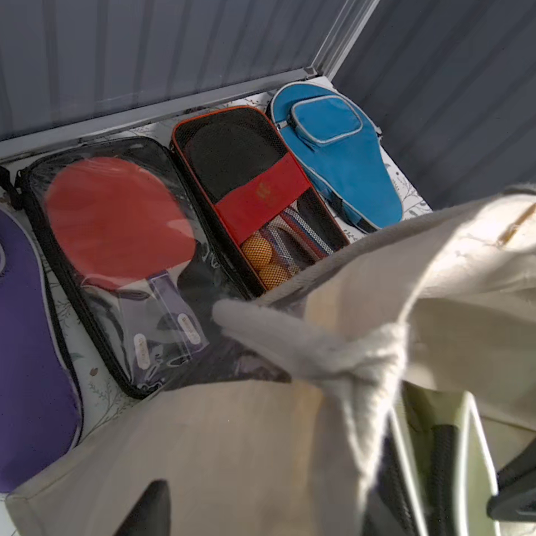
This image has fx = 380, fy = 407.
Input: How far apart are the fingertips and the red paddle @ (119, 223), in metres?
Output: 0.367 m
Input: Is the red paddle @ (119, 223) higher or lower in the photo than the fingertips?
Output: higher
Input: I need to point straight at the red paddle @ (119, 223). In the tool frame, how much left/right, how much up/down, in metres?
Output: 0.148 m left; 0.043 m down
